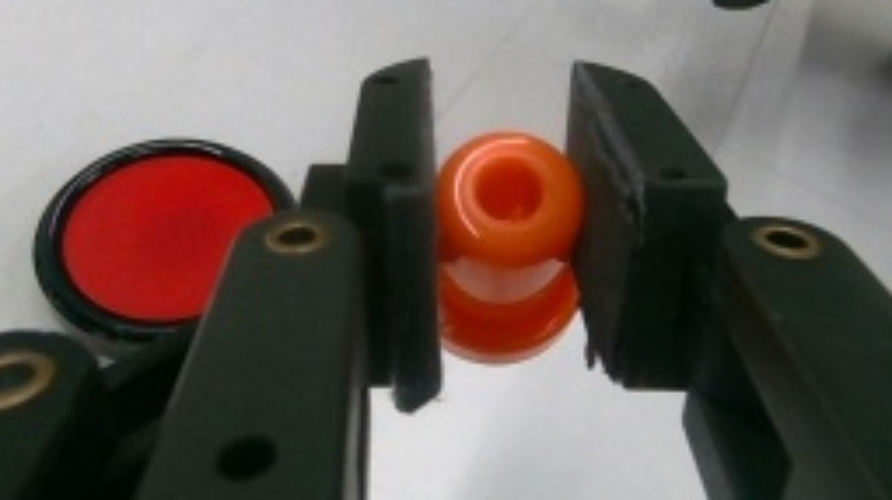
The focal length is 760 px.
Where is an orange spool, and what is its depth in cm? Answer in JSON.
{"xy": [505, 180], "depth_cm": 10.2}
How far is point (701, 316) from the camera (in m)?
0.081
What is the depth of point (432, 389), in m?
0.086
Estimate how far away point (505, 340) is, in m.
0.105
